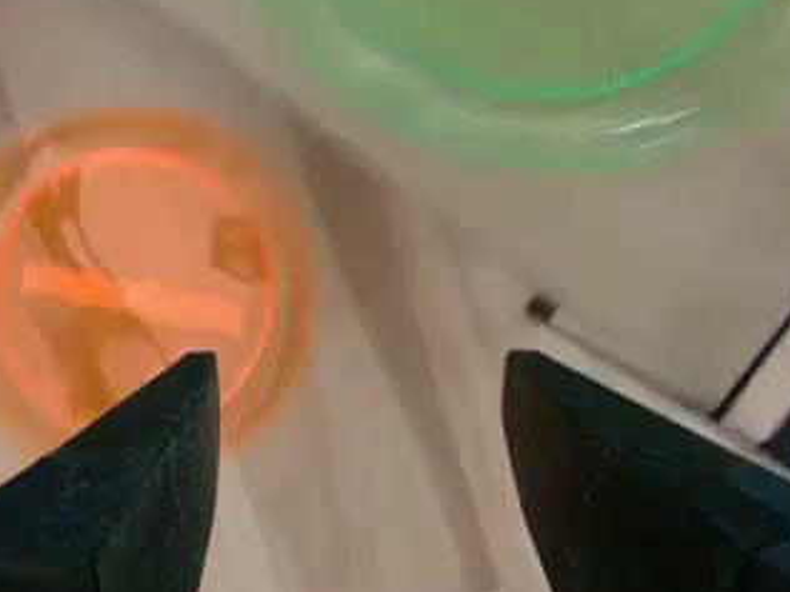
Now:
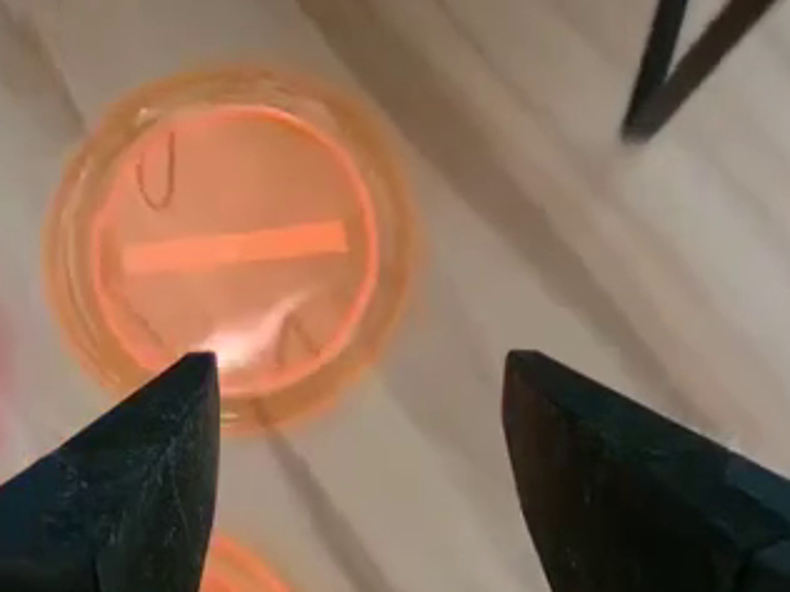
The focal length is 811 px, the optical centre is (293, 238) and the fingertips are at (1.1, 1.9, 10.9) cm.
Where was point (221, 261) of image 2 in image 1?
[115, 304]
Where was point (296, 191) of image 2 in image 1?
[207, 261]
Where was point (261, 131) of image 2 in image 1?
[191, 191]
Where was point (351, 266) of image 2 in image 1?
[238, 349]
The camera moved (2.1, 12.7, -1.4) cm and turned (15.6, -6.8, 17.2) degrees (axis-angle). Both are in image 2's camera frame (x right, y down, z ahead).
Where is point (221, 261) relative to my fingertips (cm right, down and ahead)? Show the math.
Same point in image 1: (115, 304)
Lens distortion: small
With the camera's turn undone = (115, 304) rotated by (-15.6, 6.8, -17.2) degrees = (267, 570)
Parallax in y = 570 - 261 = 309 px
Pixels from centre = 570 - 238 = 332 px
Depth = (focal length * move down - pixels from centre * move ahead) / parallax = (811 * 12.7 - 332 * (-1.4)) / 309 = (10299.7 - (-464.8)) / 309 = 10764.5 / 309 = 34.8 cm
Right of the camera = (x - centre x) * depth / focal length = (221 - 293) * 34.8 / 811 = -3.1 cm
Down from the camera = (y - centre y) * depth / focal length = (261 - 238) * 34.8 / 811 = 1.0 cm
Offset = (right, down, depth) - fingertips = (-3.1, 1.0, 34.8) - (1.1, 1.9, 10.9) = (-4.2, -0.9, 23.9) cm
Would the fingertips close on that exact spot? no
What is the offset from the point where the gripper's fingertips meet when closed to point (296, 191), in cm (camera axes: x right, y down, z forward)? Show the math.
Same point in image 1: (207, 261)
Lens distortion: small
With the camera's turn undone = (207, 261) rotated by (-15.6, 6.8, -17.2) degrees = (346, 497)
Parallax in y = 497 - 191 = 306 px
Pixels from centre = 497 - 238 = 259 px
Depth = (focal length * move down - pixels from centre * move ahead) / parallax = (811 * 12.7 - 259 * (-1.4)) / 306 = (10299.7 - (-362.6)) / 306 = 10662.3 / 306 = 34.8 cm
Right of the camera = (x - centre x) * depth / focal length = (296 - 293) * 34.8 / 811 = 0.1 cm
Down from the camera = (y - centre y) * depth / focal length = (191 - 238) * 34.8 / 811 = -2.0 cm
Offset = (right, down, depth) - fingertips = (0.1, -2.0, 34.8) - (1.1, 1.9, 10.9) = (-1.0, -3.9, 23.9) cm
Would the fingertips close on that exact spot? no
